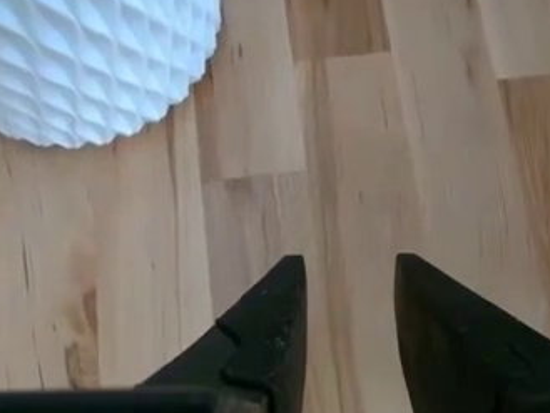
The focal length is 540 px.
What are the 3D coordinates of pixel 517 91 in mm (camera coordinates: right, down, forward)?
(107, -51, 231)

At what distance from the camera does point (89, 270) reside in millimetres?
220

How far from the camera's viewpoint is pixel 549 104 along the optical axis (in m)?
0.230

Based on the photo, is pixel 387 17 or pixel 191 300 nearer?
pixel 191 300

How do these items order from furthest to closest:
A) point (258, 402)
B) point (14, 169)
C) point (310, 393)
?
point (14, 169) → point (310, 393) → point (258, 402)

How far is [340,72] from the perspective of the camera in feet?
0.771

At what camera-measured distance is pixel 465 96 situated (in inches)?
9.11

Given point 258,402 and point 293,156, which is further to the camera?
point 293,156

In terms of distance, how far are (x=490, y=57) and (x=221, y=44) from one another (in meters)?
0.120

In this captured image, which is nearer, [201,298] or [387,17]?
[201,298]

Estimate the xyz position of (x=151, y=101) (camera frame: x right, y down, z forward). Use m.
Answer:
(-0.047, -0.041, 0.209)

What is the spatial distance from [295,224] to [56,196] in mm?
99

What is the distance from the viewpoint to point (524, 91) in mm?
231

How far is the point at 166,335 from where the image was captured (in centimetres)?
21.4

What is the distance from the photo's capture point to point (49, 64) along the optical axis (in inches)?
6.27

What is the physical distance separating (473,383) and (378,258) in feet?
0.499

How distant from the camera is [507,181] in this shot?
0.223 m

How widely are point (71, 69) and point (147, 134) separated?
2.64 inches

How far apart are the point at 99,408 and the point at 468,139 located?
0.218 metres

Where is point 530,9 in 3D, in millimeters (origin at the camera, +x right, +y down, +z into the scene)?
(118, -91, 239)

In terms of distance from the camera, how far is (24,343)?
214 mm

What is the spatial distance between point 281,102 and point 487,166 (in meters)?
0.092

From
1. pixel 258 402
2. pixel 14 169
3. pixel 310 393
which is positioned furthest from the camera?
pixel 14 169
